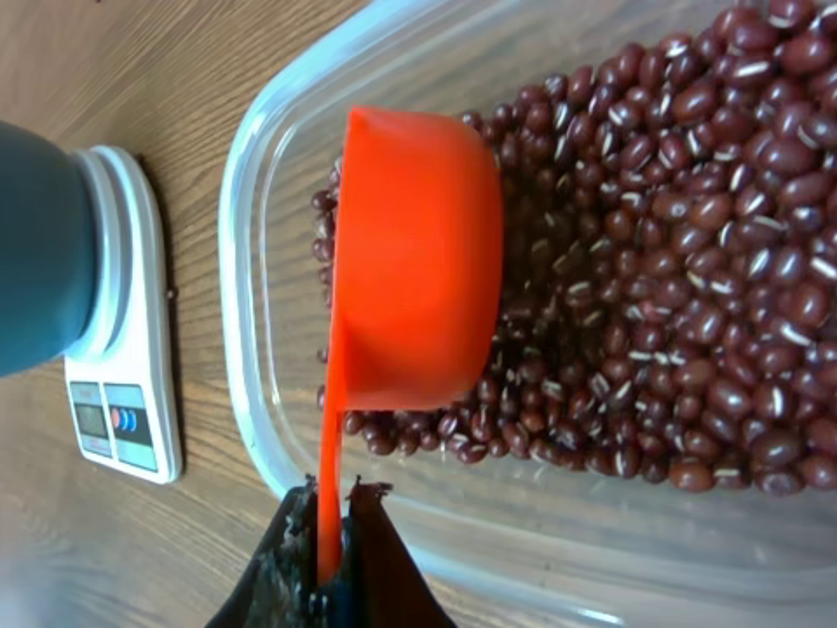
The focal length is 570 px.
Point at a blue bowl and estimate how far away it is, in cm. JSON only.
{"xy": [9, 197], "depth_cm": 28.8}
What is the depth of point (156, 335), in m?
0.337
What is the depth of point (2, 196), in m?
0.286
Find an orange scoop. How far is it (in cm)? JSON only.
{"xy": [419, 210], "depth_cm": 9.8}
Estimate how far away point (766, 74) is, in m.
0.097
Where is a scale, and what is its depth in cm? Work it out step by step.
Position in the image: (117, 358)
Edge pixels: (101, 146), (128, 473)
Size in the image = sqrt((128 - 101)^2 + (473 - 146)^2) = 328 px
Real size: about 21.5 cm
Depth = focal length * real size / size in the image = 570 * 21.5 / 328 = 37.4 cm
